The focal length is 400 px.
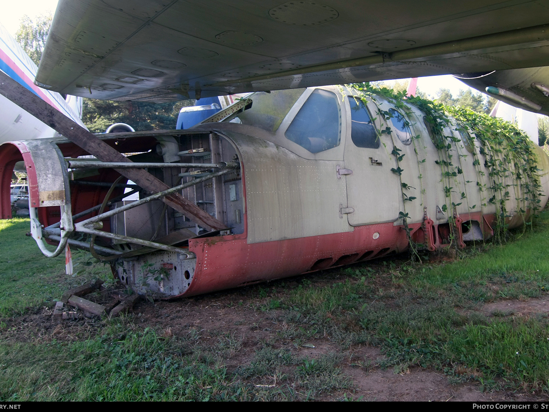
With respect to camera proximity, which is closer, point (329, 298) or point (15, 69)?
point (329, 298)

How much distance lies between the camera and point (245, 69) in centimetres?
399

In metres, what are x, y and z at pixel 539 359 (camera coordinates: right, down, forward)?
(1.91, 1.11, 2.91)

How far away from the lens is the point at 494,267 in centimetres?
591

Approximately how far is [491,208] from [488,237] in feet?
2.16

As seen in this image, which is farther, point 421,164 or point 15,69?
point 15,69

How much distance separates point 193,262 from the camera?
432 centimetres

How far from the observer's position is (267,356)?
10.4 ft

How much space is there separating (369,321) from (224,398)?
184 cm

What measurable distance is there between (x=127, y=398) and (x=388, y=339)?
6.96ft

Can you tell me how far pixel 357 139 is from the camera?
5.82 metres

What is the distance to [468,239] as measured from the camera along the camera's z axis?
7.87 metres

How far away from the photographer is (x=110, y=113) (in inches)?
1465

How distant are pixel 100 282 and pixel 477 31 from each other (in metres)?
4.90

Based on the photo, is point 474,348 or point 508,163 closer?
point 474,348

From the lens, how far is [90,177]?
5.64 metres

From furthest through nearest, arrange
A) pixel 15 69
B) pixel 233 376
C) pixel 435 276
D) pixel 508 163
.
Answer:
pixel 15 69
pixel 508 163
pixel 435 276
pixel 233 376

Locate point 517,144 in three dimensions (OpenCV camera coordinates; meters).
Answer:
(6.18, -1.56, 10.21)

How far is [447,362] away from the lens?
9.91 ft

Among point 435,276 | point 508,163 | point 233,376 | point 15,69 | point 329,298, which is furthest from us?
point 15,69

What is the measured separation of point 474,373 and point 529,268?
375 cm

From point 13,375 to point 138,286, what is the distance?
7.36ft

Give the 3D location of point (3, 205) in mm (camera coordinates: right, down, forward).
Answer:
(-2922, -2, 4222)
